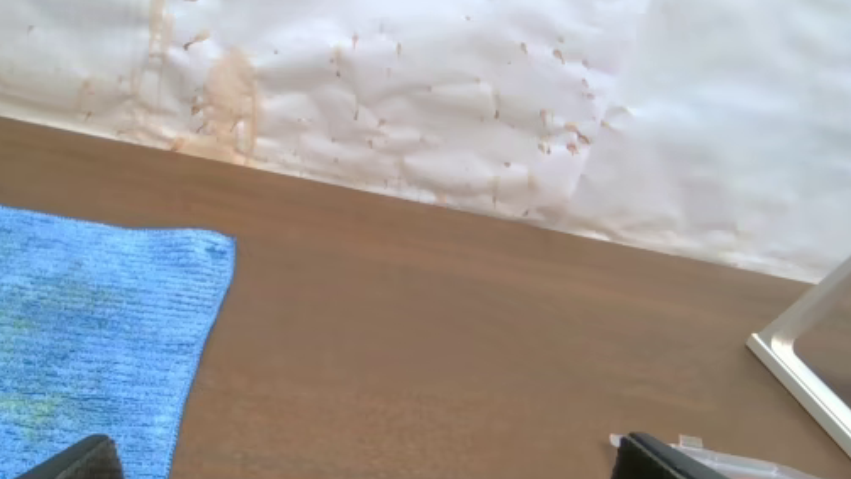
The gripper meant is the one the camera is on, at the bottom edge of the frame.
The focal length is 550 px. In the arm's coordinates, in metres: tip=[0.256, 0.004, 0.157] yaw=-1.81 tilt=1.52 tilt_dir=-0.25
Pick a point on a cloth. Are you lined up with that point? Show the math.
Cloth: pixel (17, 320)
Going straight down, the gripper lands: below the image
Gap right in the image ~ -0.189 m
Gap up in the image ~ 0.195 m
Image right, in the arm's axes = (cos(yaw), sin(yaw)) = (cos(-1.81), sin(-1.81)) = (-0.237, -0.972)
Image up, in the arm's axes = (-sin(yaw), cos(yaw)) = (0.972, -0.237)
Move = gap right * image right + gap up * image up = -0.189 * (-0.237, -0.972) + 0.195 * (0.972, -0.237) = (0.234, 0.137) m
New position = tip + move = (0.256, 0.004) + (0.234, 0.137) = (0.490, 0.141) m
Distance to move = sqrt(0.234**2 + 0.137**2) = 0.271 m
Lined up (within 0.02 m)? 0.271 >= 0.02, so no
